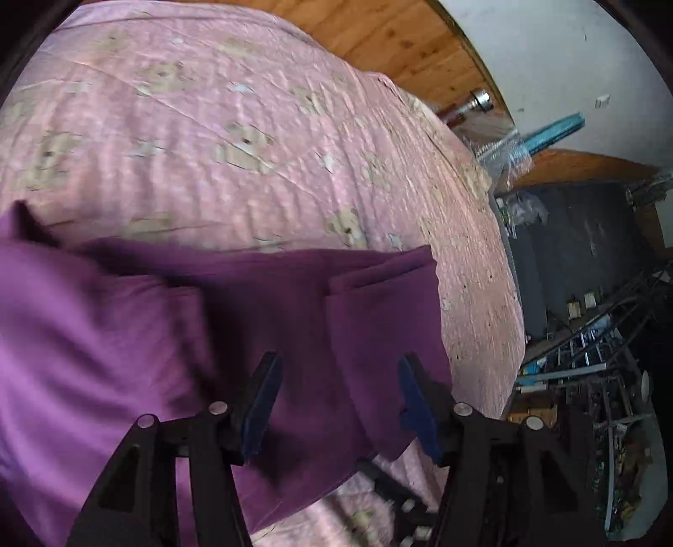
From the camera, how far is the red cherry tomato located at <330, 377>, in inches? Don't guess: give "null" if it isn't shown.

null

Say the depth of point <356, 299>. Answer in inches.

7 inches.

farther from camera: the pink bear-print quilt located at <210, 126> or point <334, 141>? Don't guess: give "null" if it isn't shown.

Point <334, 141>.

Relative to the camera, is the purple fleece garment located at <294, 303> nearer than point <512, 466>? Don't guess: give "null" if it isn't shown.

No.

